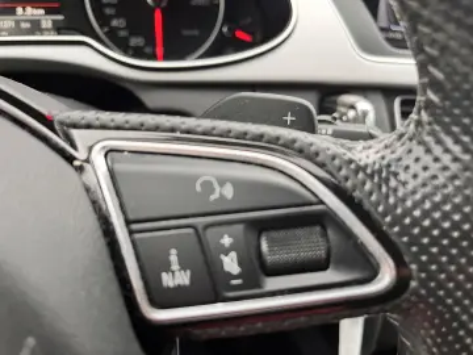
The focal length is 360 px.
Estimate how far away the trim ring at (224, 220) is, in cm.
8.6
